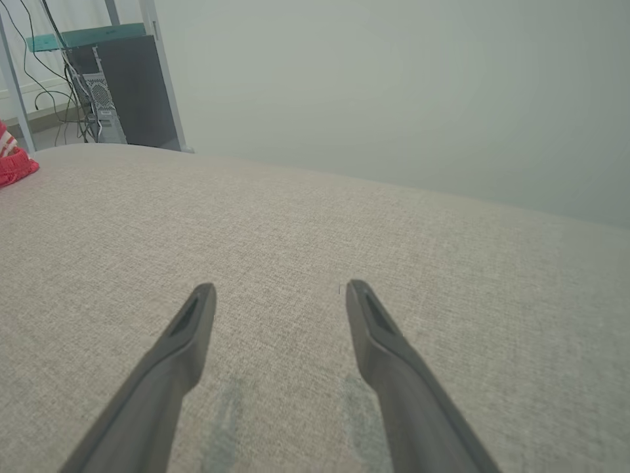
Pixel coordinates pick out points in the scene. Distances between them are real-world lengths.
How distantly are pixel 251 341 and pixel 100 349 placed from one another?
7.0 centimetres

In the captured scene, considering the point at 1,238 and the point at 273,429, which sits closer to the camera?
the point at 273,429

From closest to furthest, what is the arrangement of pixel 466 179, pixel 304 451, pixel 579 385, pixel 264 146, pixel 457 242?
pixel 304 451
pixel 579 385
pixel 457 242
pixel 466 179
pixel 264 146

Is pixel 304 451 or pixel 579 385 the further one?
pixel 579 385

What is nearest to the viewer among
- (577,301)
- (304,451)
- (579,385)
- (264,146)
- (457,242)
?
(304,451)

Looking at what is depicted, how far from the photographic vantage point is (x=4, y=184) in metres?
0.30

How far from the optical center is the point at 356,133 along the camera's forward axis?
1.878ft

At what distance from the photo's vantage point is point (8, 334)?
143mm

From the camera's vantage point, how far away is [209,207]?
25.5 centimetres

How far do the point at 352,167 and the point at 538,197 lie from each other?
11.27 inches

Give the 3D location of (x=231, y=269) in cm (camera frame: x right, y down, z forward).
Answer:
(-4.9, 2.0, 18.7)

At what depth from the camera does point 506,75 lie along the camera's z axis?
0.45 metres

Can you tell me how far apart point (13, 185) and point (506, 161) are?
632 mm

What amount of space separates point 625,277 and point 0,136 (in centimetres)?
51.1

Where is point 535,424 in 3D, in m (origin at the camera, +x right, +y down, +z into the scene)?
(0.077, 0.066, 0.120)

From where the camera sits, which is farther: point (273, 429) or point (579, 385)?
point (579, 385)

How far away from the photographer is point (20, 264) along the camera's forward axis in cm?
19.0

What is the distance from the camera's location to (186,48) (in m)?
0.62

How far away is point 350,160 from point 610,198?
1.214 ft

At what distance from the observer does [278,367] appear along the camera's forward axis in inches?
5.27

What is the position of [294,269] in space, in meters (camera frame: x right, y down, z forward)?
(-0.012, 0.019, 0.188)

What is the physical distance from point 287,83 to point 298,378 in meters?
0.56

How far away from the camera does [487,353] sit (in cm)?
14.5
